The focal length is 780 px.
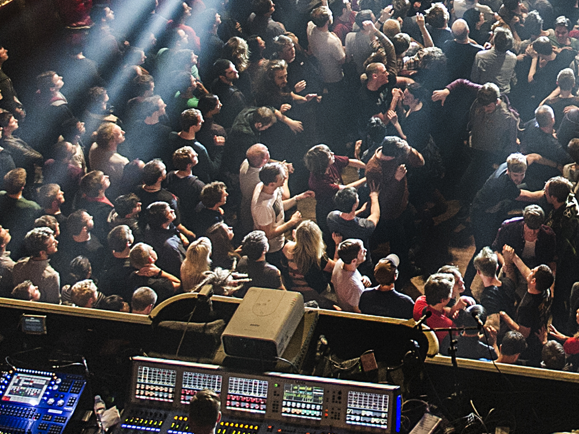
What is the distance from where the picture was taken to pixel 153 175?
7587mm

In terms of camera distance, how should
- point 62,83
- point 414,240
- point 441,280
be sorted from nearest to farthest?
point 441,280
point 414,240
point 62,83

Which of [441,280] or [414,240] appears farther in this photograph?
[414,240]

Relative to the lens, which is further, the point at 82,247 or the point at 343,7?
the point at 343,7

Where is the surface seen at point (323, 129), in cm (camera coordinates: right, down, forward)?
(36, -94, 836)

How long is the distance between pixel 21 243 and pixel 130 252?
1262mm

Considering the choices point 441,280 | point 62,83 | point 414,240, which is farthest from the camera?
point 62,83

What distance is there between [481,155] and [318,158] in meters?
1.60

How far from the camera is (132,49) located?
9228mm

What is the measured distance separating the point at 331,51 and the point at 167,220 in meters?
2.94

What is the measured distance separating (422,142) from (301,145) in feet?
4.14

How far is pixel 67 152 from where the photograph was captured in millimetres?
8084

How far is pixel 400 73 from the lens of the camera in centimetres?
856

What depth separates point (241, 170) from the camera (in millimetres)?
7888

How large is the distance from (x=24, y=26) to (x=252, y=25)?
2619 mm

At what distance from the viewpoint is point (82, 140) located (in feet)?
27.2

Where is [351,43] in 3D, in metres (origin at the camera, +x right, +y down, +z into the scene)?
(0.71, -1.97, 8.81)

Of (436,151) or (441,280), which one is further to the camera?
(436,151)

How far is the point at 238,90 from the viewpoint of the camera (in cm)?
861

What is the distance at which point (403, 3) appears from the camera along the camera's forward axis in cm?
929

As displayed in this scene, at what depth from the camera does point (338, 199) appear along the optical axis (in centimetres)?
716

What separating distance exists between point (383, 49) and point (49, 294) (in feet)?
14.5

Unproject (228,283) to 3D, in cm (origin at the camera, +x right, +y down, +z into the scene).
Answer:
(-55, 60, 702)
